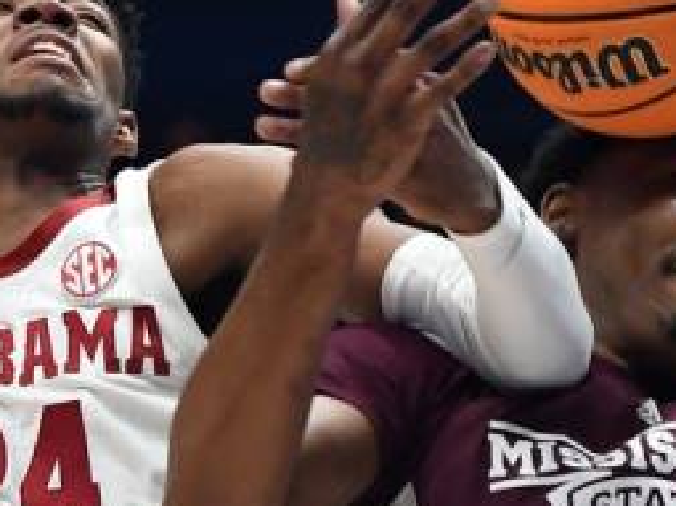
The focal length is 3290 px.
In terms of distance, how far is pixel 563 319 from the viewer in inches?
175

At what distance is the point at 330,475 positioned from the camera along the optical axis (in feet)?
14.5

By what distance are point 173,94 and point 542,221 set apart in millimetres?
13085

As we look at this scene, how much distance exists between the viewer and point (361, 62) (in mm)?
3826

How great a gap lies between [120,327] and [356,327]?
1.33 feet

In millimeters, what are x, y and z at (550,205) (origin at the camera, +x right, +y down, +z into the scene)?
(321, -72, 4991)

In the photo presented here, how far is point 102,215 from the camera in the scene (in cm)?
507

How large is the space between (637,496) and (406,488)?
0.32 m

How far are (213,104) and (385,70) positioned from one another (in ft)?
44.8

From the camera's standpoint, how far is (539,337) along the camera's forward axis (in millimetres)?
4464

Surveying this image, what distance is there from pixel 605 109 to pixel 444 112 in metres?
0.75

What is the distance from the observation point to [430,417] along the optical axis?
4.66 metres

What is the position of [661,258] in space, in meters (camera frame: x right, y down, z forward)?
(0.47, 0.01, 4.79)

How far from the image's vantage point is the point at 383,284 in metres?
4.67

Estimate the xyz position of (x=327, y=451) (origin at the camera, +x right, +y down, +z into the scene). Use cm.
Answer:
(-1, 27, 444)

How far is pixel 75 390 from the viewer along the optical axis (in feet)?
15.9

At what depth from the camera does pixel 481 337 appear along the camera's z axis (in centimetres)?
451
